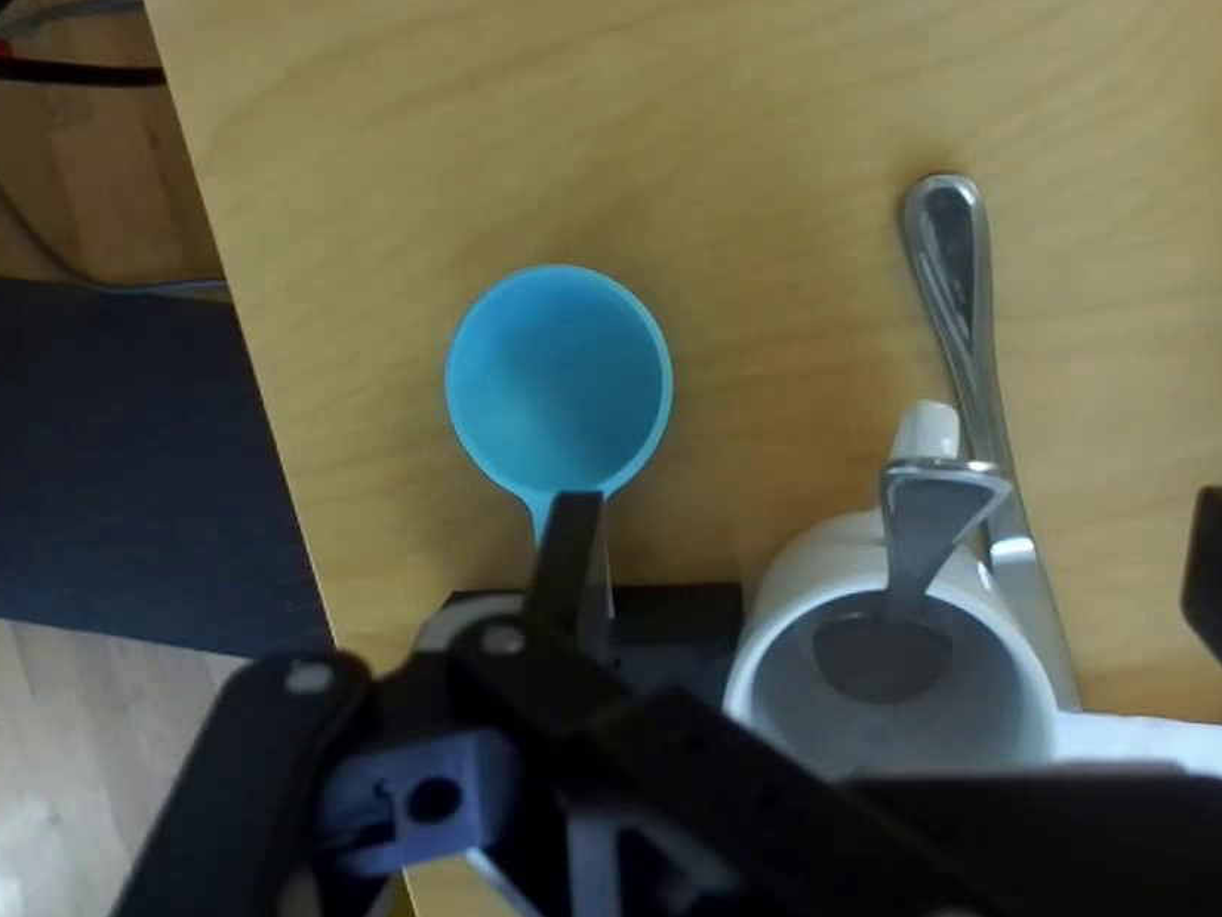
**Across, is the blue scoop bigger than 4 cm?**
Yep

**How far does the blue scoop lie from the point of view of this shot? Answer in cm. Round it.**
37

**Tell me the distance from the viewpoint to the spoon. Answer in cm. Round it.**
22

